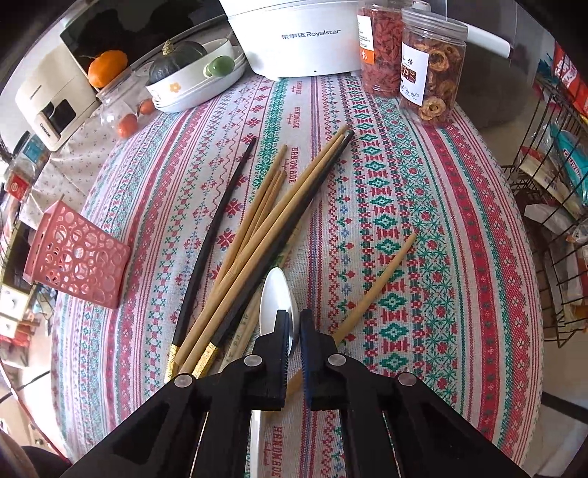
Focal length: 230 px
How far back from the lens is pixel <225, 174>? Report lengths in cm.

19.2

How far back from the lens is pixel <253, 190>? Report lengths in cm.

17.8

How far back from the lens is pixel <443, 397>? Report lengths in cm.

9.3

